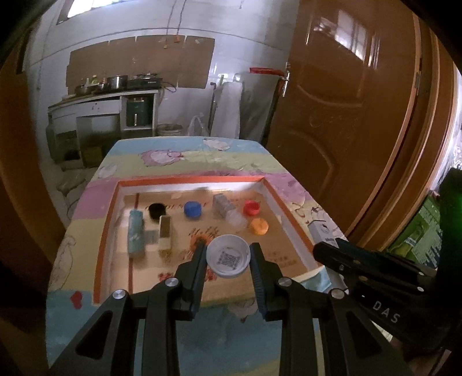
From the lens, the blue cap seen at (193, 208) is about 29 cm away.
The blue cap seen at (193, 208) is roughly 3 cm across.
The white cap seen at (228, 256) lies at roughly 12 cm from the camera.
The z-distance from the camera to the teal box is 23 cm.
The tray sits 22 cm from the camera.
